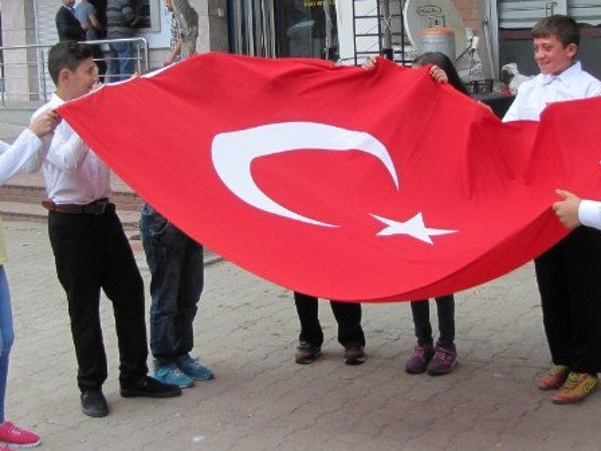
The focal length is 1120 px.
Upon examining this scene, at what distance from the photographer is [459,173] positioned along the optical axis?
217 inches

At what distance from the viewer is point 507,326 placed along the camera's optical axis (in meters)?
7.42

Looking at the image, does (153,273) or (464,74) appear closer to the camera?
(153,273)

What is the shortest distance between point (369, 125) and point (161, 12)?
13366mm

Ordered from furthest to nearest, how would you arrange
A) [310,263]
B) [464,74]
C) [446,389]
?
1. [464,74]
2. [446,389]
3. [310,263]

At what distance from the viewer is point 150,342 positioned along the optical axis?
22.2 ft

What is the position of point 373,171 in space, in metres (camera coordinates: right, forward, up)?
(0.37, 5.71, 0.28)

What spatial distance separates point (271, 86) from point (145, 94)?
687 millimetres

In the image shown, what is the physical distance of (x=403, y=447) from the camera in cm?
543

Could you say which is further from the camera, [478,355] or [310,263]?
[478,355]

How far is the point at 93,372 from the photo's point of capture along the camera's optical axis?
20.0 ft

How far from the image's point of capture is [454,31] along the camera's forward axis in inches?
561

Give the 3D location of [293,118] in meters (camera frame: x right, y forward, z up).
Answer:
(-0.04, 5.95, 0.57)

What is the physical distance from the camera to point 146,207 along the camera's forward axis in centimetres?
647

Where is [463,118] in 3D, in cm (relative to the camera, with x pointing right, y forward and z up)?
(81, 558, 53)

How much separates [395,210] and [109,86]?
5.12 ft

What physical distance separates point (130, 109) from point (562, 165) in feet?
7.09

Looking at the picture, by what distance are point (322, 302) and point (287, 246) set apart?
2.83 metres

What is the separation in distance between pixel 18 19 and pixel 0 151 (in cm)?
1642

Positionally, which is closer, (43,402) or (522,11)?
(43,402)

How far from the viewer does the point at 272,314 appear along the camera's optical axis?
26.6 feet

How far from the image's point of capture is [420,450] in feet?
17.7

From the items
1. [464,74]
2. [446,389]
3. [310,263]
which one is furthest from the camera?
[464,74]
